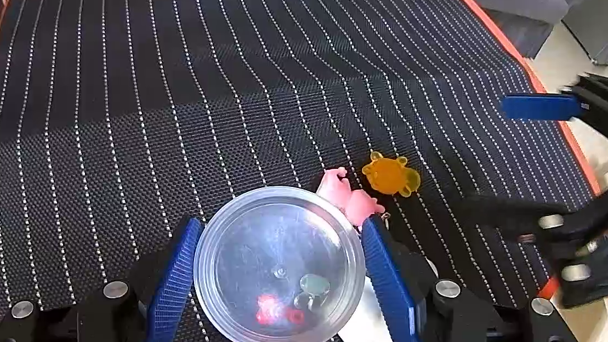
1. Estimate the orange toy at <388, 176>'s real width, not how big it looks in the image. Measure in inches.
0.9
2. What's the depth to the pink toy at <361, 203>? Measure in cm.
18.9
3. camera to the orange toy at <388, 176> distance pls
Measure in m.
0.208
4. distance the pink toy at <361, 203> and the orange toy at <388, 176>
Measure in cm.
3.3
